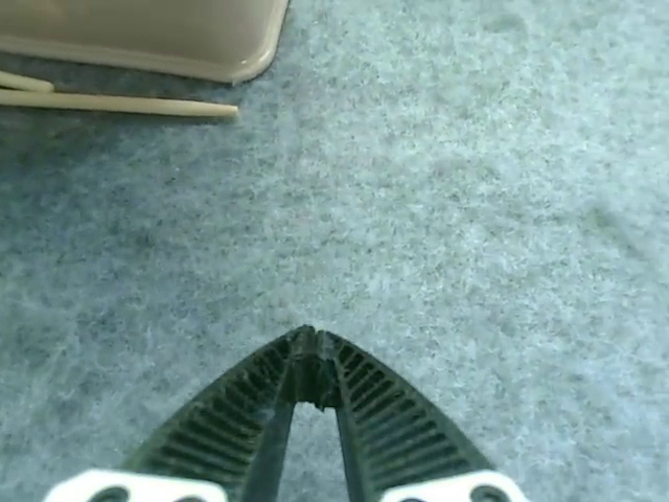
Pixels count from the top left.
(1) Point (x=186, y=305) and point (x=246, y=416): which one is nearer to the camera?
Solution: point (x=246, y=416)
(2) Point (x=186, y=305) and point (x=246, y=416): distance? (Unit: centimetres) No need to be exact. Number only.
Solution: 7
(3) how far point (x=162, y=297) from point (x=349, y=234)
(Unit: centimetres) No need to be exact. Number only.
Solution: 7
